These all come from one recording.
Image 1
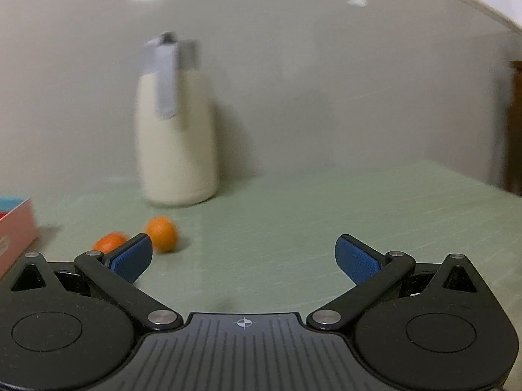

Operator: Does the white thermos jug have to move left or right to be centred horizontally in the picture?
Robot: Right
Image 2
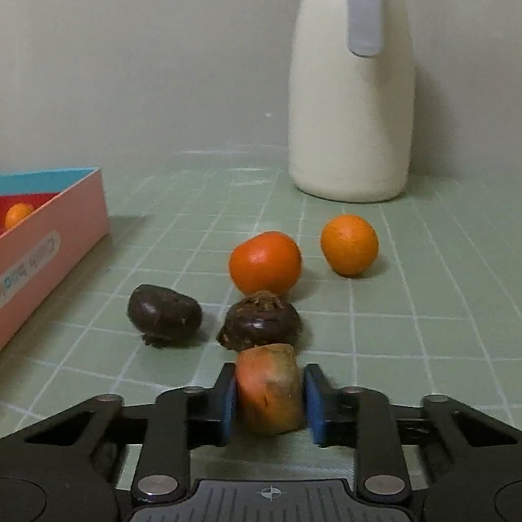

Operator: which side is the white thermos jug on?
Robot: Right
